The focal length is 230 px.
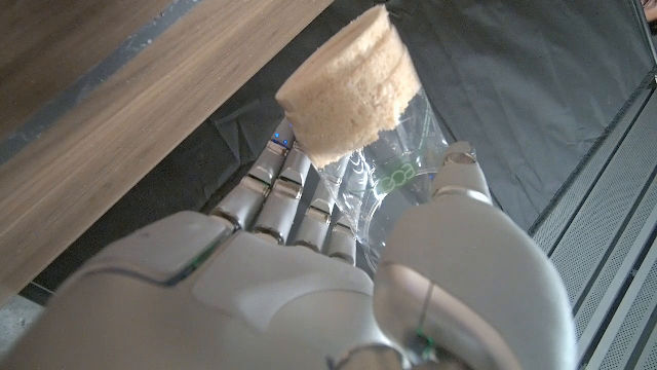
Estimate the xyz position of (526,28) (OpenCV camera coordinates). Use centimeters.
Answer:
(56.4, -44.4, 66.5)

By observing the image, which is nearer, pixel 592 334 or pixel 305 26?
pixel 305 26

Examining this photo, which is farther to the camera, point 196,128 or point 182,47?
point 196,128

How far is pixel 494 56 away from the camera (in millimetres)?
639

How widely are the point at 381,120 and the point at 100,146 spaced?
0.288 metres

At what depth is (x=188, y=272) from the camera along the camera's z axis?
6.1cm

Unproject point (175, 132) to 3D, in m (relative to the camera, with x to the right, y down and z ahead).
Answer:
(-0.245, -0.087, 0.355)

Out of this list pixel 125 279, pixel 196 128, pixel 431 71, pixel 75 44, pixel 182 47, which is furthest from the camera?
pixel 431 71

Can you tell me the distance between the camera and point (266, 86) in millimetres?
458

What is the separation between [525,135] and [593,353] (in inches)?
40.42

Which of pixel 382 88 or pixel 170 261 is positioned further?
pixel 382 88

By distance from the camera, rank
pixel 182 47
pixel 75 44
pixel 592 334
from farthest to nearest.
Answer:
1. pixel 592 334
2. pixel 182 47
3. pixel 75 44

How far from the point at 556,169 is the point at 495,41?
46.7 centimetres

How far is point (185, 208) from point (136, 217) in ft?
0.262

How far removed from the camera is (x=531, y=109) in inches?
27.89

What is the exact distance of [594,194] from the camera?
1.430 metres

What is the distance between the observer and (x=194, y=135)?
431 mm

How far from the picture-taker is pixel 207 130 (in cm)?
43.8

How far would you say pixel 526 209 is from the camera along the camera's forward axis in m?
0.734

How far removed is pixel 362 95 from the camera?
0.293ft

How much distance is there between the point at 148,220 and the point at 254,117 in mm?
267

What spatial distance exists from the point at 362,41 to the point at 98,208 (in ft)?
1.486

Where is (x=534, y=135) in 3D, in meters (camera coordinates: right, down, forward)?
(0.642, -0.170, 0.726)
